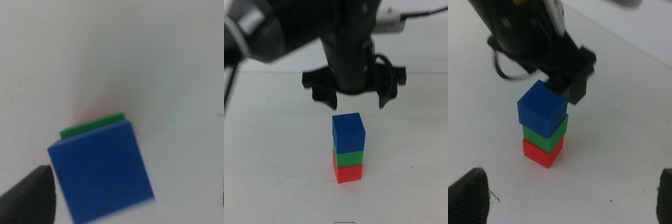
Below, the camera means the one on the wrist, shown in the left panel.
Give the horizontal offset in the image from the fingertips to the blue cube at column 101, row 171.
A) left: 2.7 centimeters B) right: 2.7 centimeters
A) left: 2.7 centimeters
